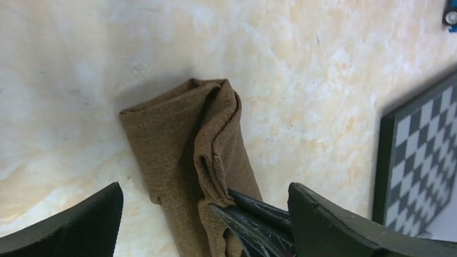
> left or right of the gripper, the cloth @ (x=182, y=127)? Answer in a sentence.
That's left.
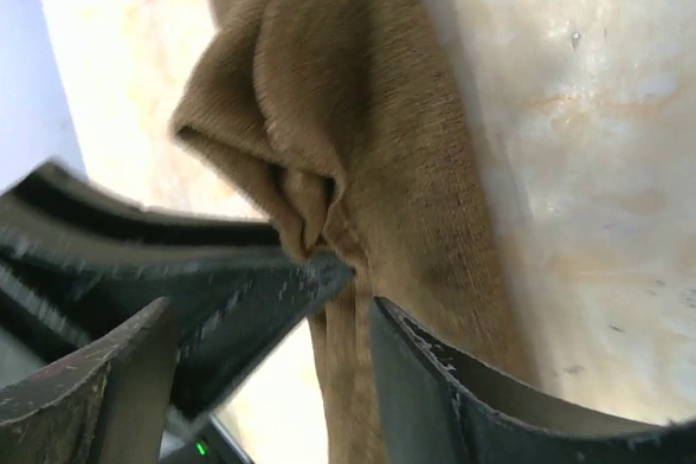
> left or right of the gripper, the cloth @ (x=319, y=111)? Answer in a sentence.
That's right.
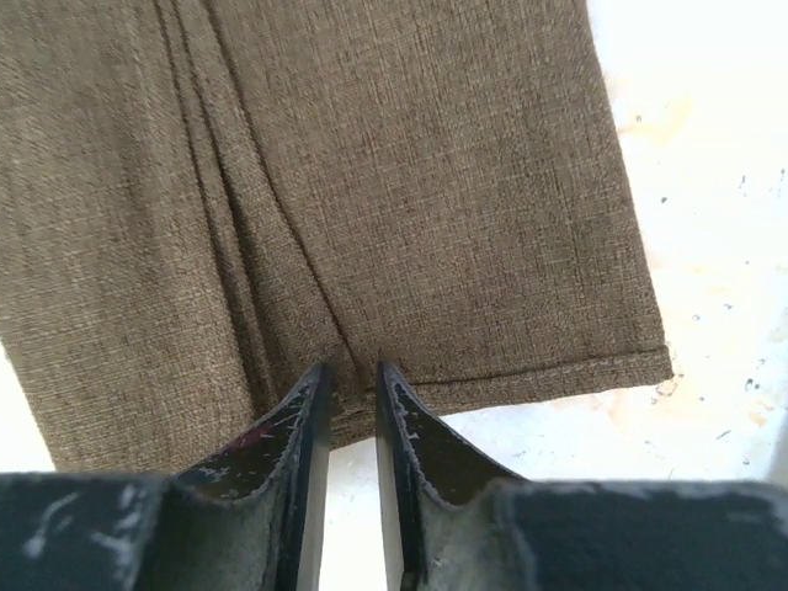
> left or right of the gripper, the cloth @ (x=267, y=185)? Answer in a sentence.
That's left.
